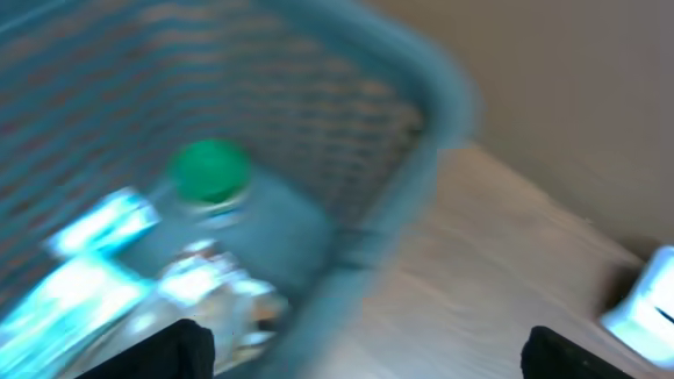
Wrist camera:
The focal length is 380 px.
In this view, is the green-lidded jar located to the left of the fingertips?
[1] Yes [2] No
1
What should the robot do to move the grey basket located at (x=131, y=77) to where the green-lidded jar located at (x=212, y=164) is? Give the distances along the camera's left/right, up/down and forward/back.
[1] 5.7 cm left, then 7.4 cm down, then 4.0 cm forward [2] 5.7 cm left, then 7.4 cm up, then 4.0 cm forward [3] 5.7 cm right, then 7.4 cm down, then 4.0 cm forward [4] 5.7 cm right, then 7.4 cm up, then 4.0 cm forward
3
